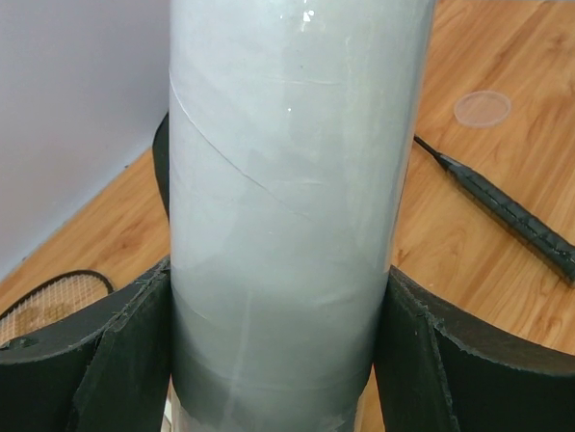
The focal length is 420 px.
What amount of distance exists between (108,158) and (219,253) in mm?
699

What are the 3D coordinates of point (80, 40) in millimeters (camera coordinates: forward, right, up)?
(624, -317, 268)

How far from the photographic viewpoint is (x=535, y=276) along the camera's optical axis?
1.265ft

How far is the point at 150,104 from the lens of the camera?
2.428 ft

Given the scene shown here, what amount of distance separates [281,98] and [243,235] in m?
0.030

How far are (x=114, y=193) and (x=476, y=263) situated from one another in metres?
0.553

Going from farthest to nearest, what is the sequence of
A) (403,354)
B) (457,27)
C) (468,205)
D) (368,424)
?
1. (457,27)
2. (468,205)
3. (368,424)
4. (403,354)

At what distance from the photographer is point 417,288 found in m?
0.113

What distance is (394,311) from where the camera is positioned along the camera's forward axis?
11.1 cm

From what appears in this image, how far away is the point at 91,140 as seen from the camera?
2.249 feet

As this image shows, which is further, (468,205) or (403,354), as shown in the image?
(468,205)

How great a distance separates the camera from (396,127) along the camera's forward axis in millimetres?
88

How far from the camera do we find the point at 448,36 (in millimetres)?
663

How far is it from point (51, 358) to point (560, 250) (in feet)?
1.360

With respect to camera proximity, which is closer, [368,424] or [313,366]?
[313,366]

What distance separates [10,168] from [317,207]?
0.679m

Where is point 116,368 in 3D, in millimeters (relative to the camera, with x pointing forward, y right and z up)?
(81, -34, -30)

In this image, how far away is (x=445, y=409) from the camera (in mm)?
79

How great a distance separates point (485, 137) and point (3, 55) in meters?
0.649

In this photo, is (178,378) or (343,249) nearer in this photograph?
(343,249)

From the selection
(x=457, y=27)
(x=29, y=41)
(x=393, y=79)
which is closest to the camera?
(x=393, y=79)

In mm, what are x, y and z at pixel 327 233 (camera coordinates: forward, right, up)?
(89, 9, -4)

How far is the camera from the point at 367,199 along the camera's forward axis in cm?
9.0
